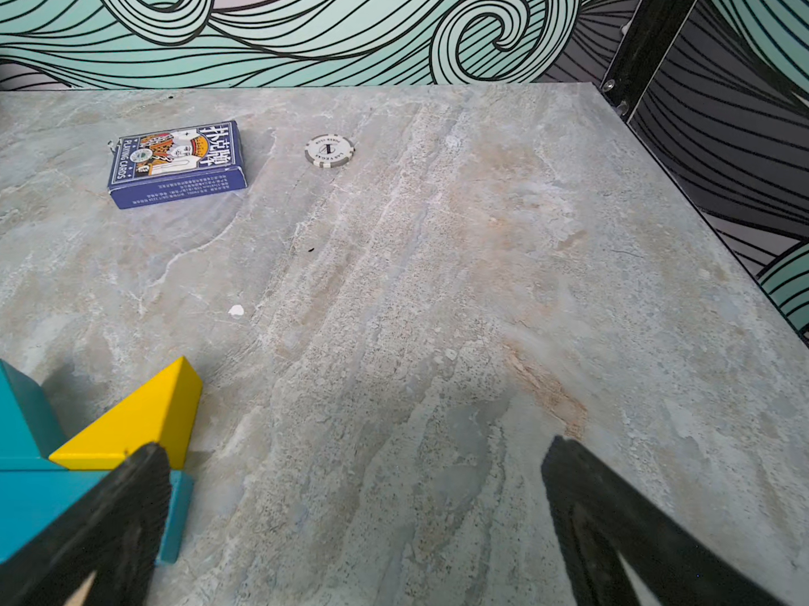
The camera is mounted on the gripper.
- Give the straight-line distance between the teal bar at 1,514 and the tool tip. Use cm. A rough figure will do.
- The fingertips are 14cm from the teal bar at 1,514.
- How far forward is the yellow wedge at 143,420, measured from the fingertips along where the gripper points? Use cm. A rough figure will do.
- 5cm from the fingertips.
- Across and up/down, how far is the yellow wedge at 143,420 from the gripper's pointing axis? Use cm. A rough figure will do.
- The sideways and vertical offset from the gripper's axis to the yellow wedge at 143,420 is 9cm left and 3cm down.
